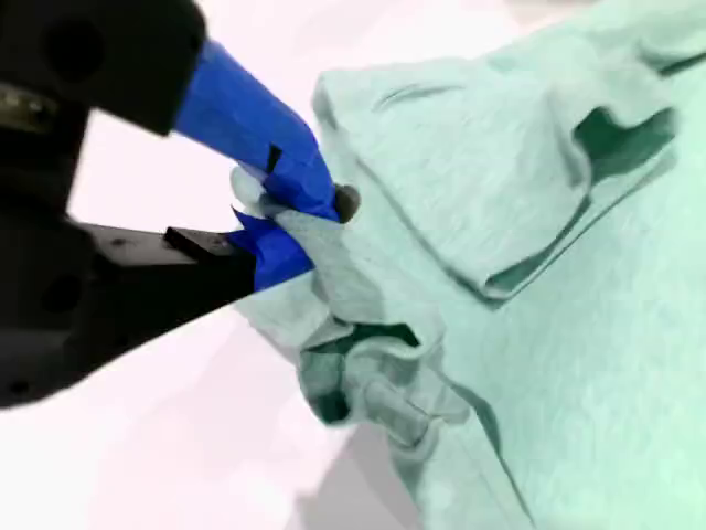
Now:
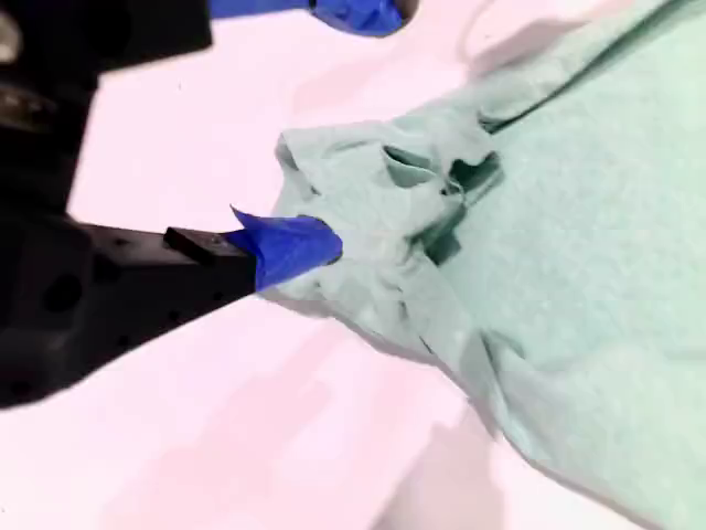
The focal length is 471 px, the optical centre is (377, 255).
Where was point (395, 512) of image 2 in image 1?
out of view
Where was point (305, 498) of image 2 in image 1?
out of view
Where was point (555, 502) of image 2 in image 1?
out of view
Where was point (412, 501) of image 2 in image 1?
out of view
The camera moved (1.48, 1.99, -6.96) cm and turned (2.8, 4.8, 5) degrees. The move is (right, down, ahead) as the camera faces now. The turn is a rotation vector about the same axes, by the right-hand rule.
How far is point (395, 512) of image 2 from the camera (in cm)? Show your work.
Same point in image 1: out of view, so can't triangulate
Depth by eye ≈ 16.8 cm
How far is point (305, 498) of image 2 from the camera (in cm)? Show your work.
Same point in image 1: out of view, so can't triangulate
Depth by eye ≈ 19.2 cm
